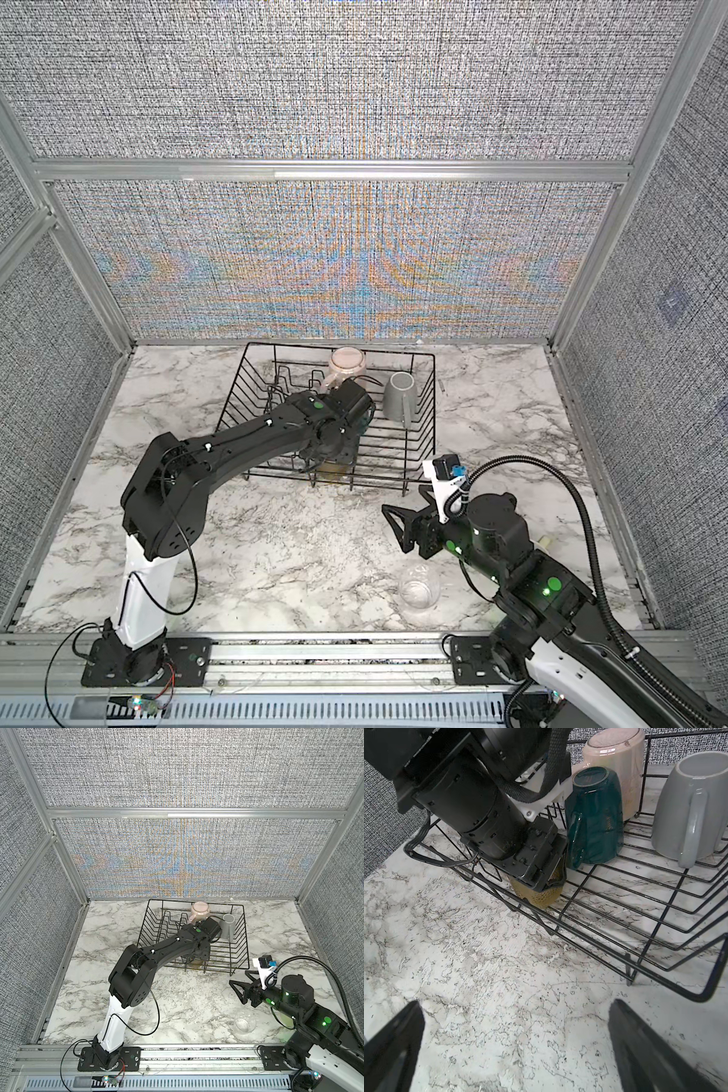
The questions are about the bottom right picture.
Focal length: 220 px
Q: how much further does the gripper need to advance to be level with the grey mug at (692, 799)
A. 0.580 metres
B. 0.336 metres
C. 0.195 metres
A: C.
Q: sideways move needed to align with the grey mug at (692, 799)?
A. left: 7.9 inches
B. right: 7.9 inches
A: B.
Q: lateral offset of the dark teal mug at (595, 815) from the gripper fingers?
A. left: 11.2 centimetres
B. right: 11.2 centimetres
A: B.
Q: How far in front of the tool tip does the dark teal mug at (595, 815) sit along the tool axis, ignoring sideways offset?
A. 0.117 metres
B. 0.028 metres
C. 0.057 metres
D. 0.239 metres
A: D.
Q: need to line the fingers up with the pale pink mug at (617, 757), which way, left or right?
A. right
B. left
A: A.
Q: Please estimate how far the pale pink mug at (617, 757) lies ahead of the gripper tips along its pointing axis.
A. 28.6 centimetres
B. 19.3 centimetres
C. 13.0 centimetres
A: A.
